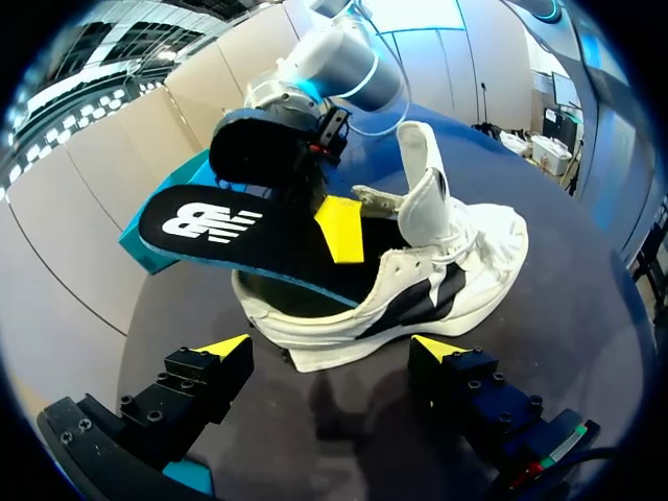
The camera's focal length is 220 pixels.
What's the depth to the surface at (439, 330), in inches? 6.7 in from the camera.
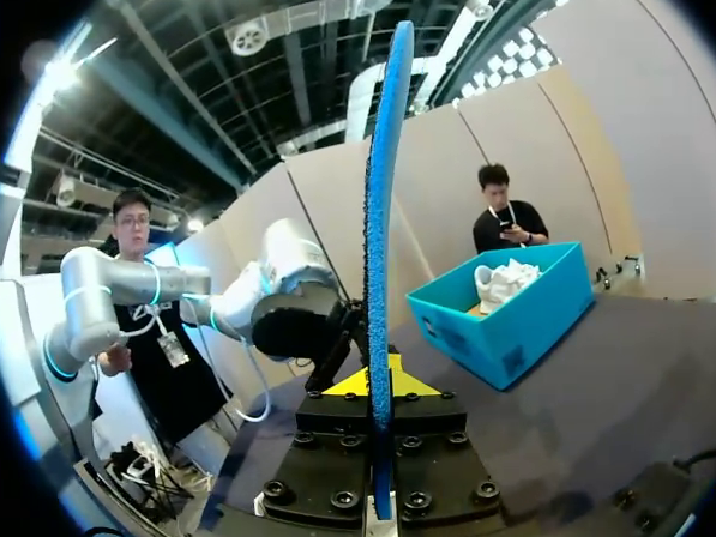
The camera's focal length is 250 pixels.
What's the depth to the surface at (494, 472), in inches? 7.6 in from the camera.
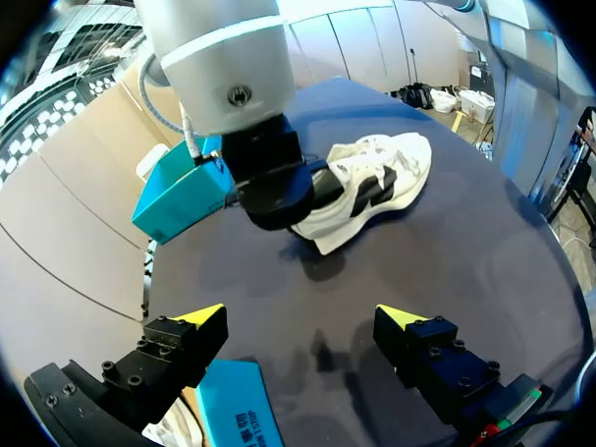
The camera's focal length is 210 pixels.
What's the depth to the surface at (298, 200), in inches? 6.5 in from the camera.
